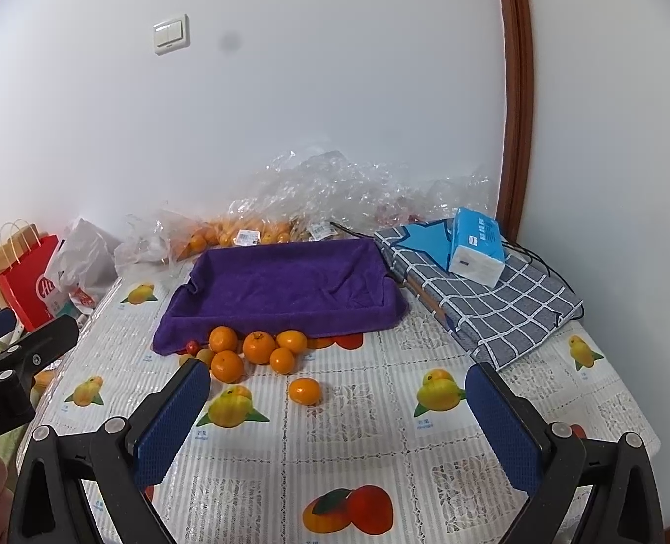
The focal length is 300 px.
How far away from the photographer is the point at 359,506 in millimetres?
219

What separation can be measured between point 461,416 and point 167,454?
1.012 ft

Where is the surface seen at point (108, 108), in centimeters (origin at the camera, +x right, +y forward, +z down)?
(-57.2, 52.3, -41.5)

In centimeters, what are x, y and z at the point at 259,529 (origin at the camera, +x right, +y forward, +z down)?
(-7.0, 19.7, 23.6)

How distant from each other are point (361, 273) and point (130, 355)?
16.17 inches

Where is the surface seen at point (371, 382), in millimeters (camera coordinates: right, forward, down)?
(44, 345, 133)

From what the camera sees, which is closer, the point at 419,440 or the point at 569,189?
the point at 419,440

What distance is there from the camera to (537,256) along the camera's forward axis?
558 mm

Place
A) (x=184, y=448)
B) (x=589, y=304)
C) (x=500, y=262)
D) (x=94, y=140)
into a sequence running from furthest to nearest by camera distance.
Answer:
(x=94, y=140)
(x=589, y=304)
(x=500, y=262)
(x=184, y=448)

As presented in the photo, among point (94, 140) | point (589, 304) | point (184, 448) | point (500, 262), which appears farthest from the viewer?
point (94, 140)

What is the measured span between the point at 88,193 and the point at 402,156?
33.87 inches

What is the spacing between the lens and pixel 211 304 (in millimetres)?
479

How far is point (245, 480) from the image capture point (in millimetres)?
241

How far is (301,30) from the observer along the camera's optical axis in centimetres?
49.6

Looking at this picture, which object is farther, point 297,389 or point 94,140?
point 94,140

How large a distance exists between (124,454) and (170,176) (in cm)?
74.3

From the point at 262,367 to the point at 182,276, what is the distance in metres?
0.31

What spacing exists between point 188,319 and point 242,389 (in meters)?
0.13

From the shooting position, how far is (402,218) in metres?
0.63

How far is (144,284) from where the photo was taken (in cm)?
53.9

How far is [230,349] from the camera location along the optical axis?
379mm

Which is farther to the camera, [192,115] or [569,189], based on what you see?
[192,115]

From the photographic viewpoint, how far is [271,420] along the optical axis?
11.99 inches
